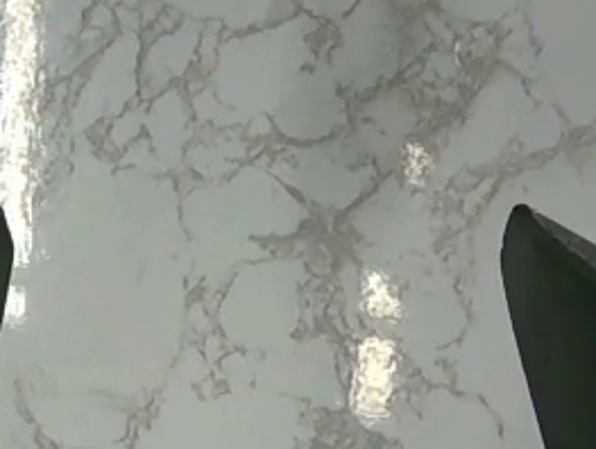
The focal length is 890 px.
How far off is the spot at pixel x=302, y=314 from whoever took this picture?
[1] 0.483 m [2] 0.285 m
2
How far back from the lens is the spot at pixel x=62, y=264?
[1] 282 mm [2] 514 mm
1
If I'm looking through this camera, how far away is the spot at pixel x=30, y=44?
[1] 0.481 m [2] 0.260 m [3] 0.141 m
2
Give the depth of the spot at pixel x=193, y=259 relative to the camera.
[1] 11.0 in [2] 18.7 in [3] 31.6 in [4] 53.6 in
1
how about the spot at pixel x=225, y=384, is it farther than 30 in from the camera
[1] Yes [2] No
2
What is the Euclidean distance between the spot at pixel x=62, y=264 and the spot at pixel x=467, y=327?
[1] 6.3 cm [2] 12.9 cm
2
